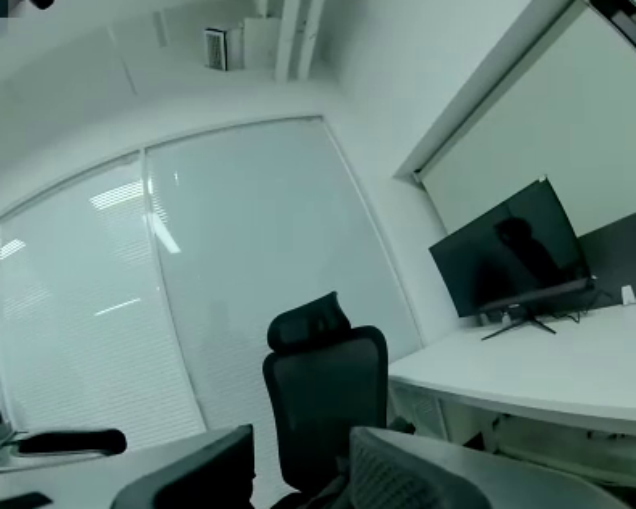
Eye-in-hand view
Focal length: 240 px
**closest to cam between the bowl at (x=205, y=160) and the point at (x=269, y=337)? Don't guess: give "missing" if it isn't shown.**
missing

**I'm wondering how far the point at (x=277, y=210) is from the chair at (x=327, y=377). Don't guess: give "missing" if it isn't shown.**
Around 91.9 cm.

